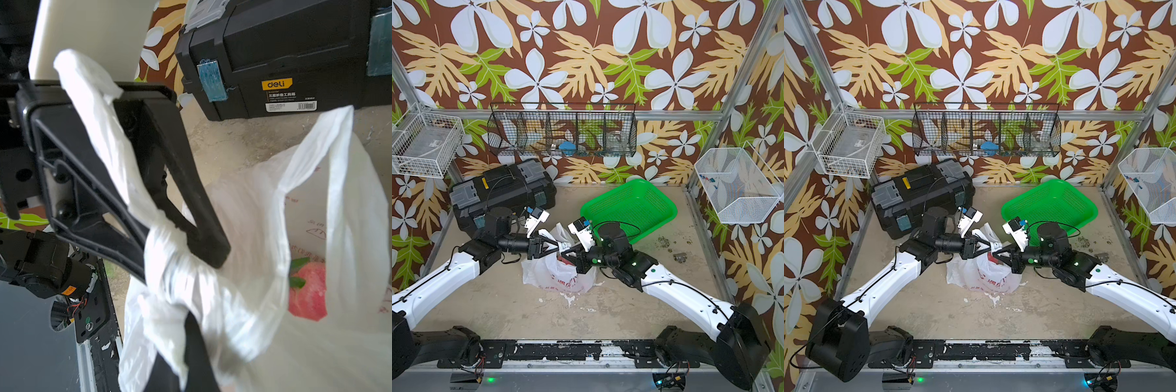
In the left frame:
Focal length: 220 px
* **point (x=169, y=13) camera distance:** 54.8 cm
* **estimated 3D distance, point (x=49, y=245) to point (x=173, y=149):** 35.4 cm
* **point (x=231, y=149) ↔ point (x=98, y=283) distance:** 37.1 cm
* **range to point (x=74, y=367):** 36.1 cm
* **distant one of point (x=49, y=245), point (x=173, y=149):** point (x=49, y=245)
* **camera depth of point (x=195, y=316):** 7.8 cm
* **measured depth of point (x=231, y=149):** 46.3 cm
